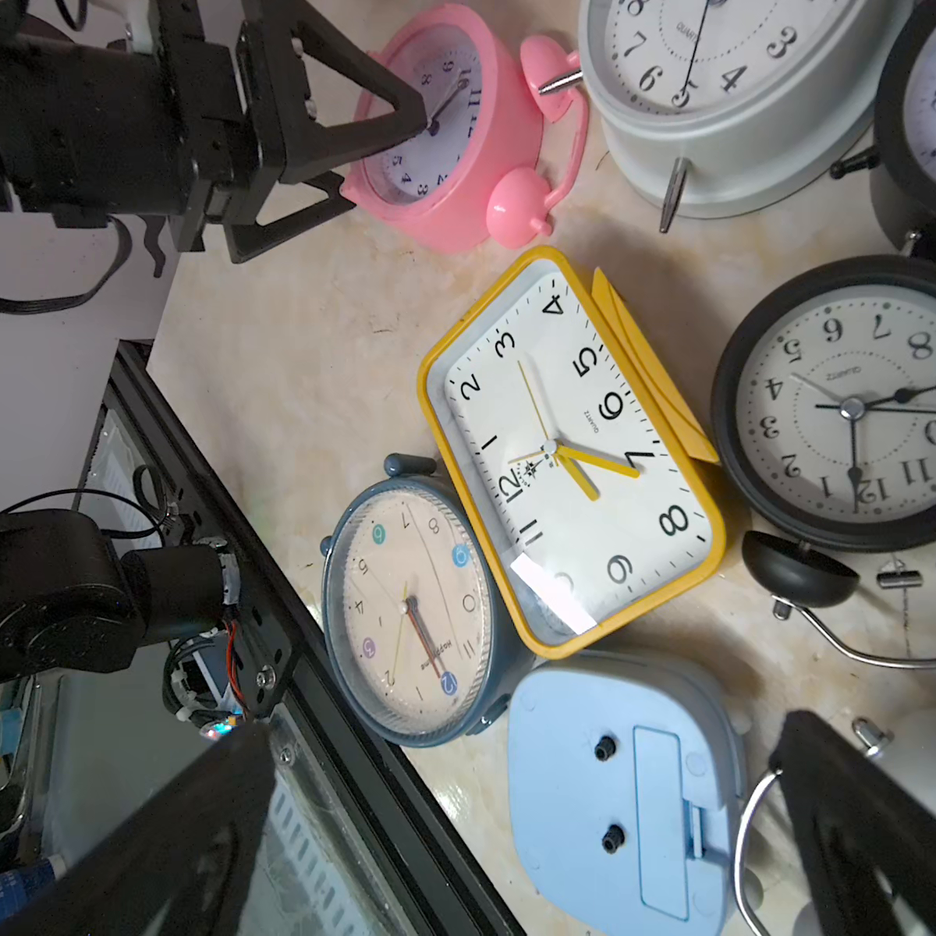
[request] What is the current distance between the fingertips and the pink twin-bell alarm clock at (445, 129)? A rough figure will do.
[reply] 27 centimetres
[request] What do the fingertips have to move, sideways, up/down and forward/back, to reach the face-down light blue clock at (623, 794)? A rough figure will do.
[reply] right: 4 centimetres, down: 11 centimetres and forward: 6 centimetres
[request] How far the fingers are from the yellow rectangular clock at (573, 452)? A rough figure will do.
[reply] 14 centimetres
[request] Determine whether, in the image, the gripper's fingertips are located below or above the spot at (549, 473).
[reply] below
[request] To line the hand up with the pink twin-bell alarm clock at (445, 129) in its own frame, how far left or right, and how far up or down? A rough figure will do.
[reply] left: 4 centimetres and up: 10 centimetres
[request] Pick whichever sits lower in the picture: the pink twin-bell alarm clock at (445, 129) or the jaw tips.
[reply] the jaw tips
